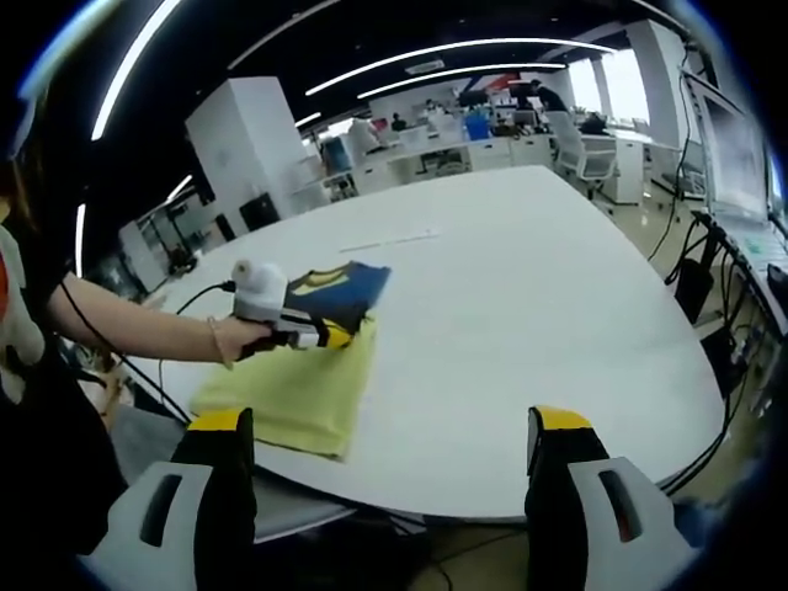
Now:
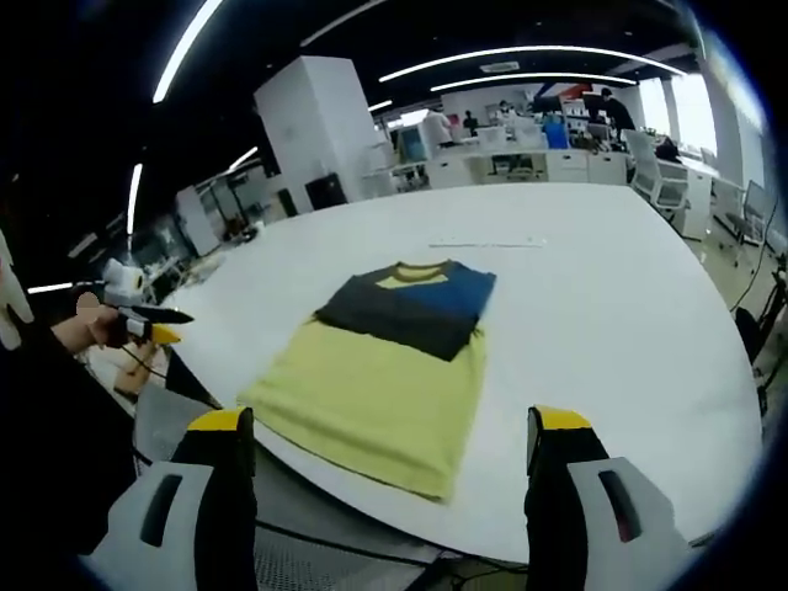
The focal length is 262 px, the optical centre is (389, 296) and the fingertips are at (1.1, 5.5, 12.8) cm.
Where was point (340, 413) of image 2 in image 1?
[266, 400]
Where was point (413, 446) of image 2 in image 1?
[316, 417]
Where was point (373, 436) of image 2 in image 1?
[289, 414]
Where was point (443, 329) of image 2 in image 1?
[340, 321]
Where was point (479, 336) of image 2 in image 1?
[369, 322]
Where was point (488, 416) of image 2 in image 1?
[375, 386]
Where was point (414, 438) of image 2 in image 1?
[317, 411]
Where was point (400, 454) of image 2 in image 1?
[310, 426]
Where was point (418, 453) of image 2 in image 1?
[321, 423]
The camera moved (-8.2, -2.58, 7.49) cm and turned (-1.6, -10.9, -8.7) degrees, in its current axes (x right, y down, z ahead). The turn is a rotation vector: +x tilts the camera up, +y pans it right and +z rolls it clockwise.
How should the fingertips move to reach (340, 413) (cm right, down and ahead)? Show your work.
Same point in image 1: (266, 400)
Lens distortion: too large to triangulate
Depth by eye ≈ 31.6 cm
Right of the camera ≈ -6.4 cm
Down from the camera ≈ 15.3 cm
Offset = (right, down, depth) − fingertips = (-6.4, 15.3, 31.6) − (1.1, 5.5, 12.8) = (-7.5, 9.8, 18.8) cm
If I closed now, would that point be between the fingertips? no
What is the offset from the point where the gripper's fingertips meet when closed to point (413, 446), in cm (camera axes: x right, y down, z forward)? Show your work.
Same point in image 1: (316, 417)
Lens distortion: too large to triangulate
Depth by eye ≈ 25.2 cm
Right of the camera ≈ 2.6 cm
Down from the camera ≈ 16.4 cm
Offset = (right, down, depth) − fingertips = (2.6, 16.4, 25.2) − (1.1, 5.5, 12.8) = (1.5, 10.9, 12.4) cm
If I closed now, would that point be between the fingertips? no
